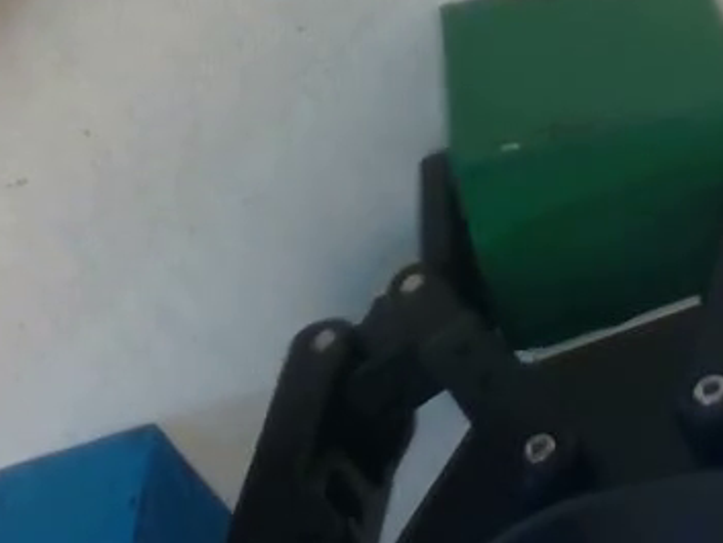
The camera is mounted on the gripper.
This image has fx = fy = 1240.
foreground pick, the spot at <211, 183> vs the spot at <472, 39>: The spot at <472, 39>
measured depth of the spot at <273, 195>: 27.5cm
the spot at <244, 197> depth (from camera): 27.6cm
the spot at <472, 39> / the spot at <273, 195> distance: 6.3cm
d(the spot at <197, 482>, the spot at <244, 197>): 9.8cm
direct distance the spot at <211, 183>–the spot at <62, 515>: 9.8cm
